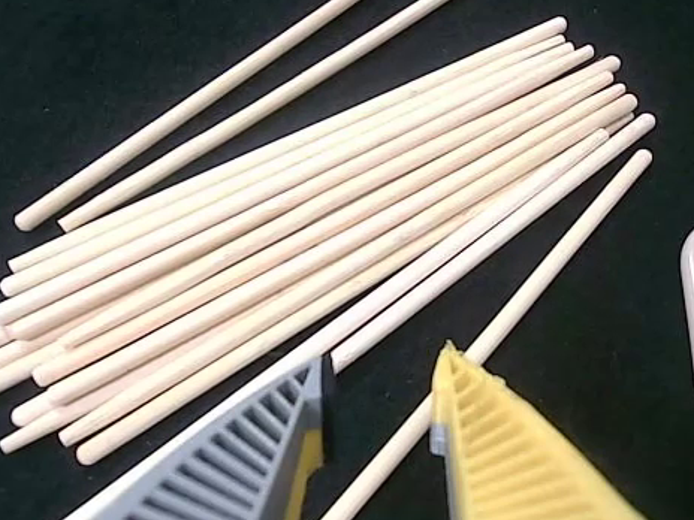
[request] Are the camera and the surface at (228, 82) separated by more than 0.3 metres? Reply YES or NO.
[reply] NO
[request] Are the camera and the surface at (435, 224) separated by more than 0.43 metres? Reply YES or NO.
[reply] NO
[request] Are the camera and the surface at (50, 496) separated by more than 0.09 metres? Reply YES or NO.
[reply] YES
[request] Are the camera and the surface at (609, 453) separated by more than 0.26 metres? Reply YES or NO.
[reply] NO
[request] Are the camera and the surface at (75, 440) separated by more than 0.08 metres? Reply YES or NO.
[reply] YES
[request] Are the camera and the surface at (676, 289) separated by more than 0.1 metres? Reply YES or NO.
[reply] YES
